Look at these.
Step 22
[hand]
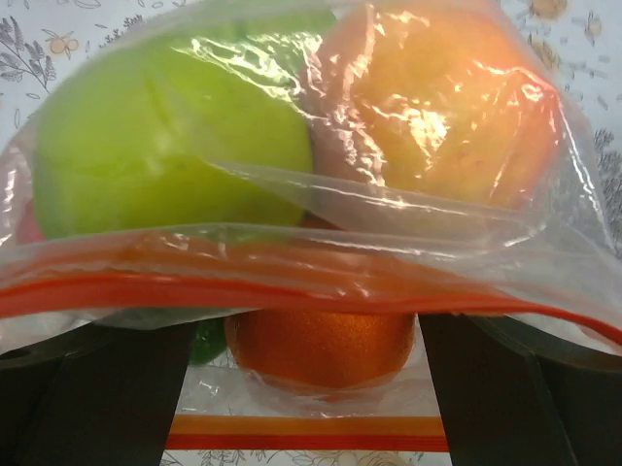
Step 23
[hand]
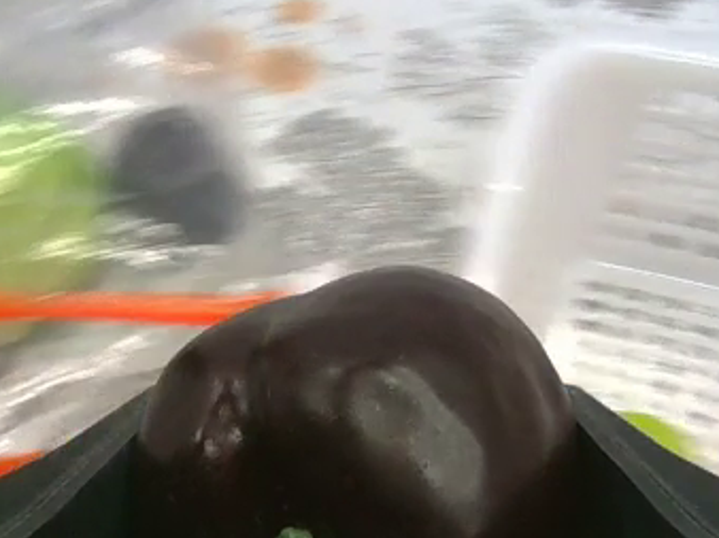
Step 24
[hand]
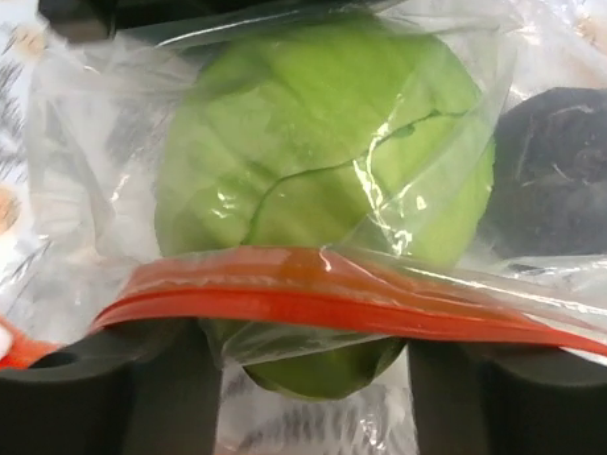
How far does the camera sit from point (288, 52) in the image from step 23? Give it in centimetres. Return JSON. {"value_cm": 42.3}
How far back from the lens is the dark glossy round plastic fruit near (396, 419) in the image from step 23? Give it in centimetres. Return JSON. {"value_cm": 10.1}
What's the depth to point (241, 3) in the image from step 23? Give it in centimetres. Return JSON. {"value_cm": 43.8}
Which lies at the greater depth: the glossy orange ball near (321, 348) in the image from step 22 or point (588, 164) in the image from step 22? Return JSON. {"value": "point (588, 164) in the image from step 22"}
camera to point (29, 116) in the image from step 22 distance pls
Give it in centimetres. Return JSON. {"value_cm": 25.5}
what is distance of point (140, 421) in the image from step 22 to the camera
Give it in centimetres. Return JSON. {"value_cm": 9.8}
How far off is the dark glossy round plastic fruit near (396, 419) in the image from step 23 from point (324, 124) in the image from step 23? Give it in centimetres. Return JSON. {"value_cm": 31.4}
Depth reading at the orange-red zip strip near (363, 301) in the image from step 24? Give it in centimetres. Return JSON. {"value_cm": 9.7}
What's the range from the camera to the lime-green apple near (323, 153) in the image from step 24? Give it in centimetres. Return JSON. {"value_cm": 10.7}
